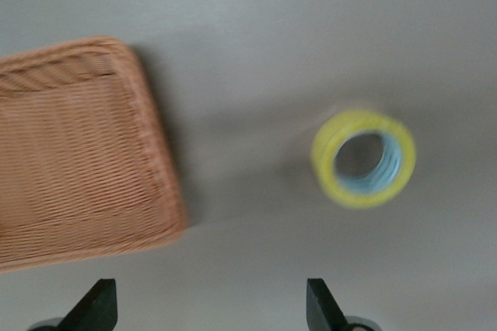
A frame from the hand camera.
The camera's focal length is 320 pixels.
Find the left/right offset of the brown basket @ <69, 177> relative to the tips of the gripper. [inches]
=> left 7.8
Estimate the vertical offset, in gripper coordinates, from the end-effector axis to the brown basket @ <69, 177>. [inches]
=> up 0.9
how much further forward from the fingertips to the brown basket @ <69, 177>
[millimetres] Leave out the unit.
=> 251
